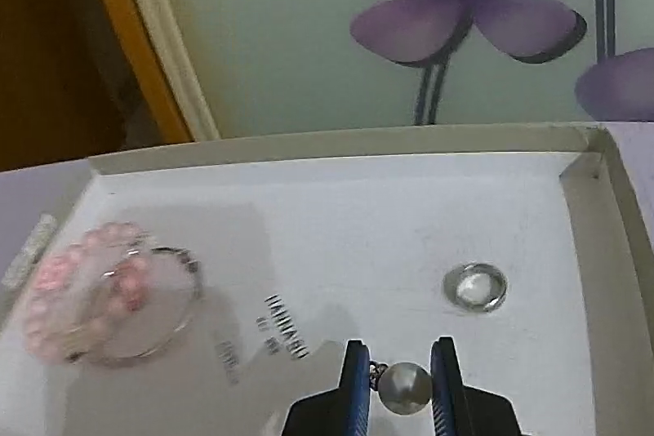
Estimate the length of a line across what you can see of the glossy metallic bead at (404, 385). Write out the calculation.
Real size ≈ 1.3 cm
Edges: (397, 362), (413, 413)
Apparent size = √((413 − 397)² + (413 − 362)²) = 53 px
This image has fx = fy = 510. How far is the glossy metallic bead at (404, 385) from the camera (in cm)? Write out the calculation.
Depth = focal length × real size / apparent size = 510 × 1.3 / 53 = 12.5 cm
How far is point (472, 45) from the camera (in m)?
0.583
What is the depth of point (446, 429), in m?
0.089
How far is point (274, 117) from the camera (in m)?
0.689
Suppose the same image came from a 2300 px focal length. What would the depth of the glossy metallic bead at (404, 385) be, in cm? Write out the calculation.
Depth = focal length × real size / apparent size = 2300 × 1.3 / 53 = 56.4 cm
